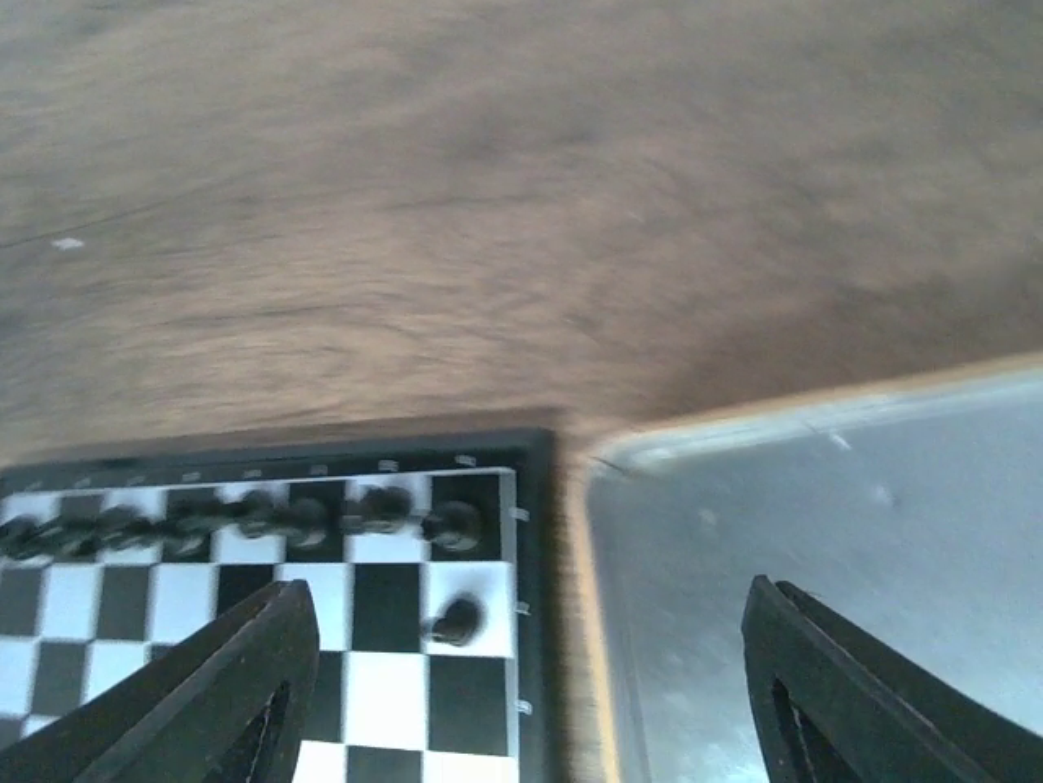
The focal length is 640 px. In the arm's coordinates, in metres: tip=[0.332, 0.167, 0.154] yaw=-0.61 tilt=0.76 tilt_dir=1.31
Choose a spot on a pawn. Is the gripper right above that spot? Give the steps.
Pawn: at (453, 628)
Where the gripper would land: (649, 588)
Error right in the image ~ -0.066 m
Error up in the image ~ -0.014 m
Image right, in the arm's axes = (cos(yaw), sin(yaw)) = (cos(-0.61), sin(-0.61)) = (0.820, -0.573)
Image up, in the arm's axes = (-sin(yaw), cos(yaw)) = (0.573, 0.820)
Move = error right * image right + error up * image up = -0.066 * (0.820, -0.573) + (-0.014) * (0.573, 0.820) = (-0.062, 0.026) m
New position = tip + move = (0.332, 0.167) + (-0.062, 0.026) = (0.270, 0.193) m
Distance to move = sqrt((-0.062)**2 + 0.026**2) = 0.067 m
Lined up (within 0.02 m)? 0.067 >= 0.02, so no
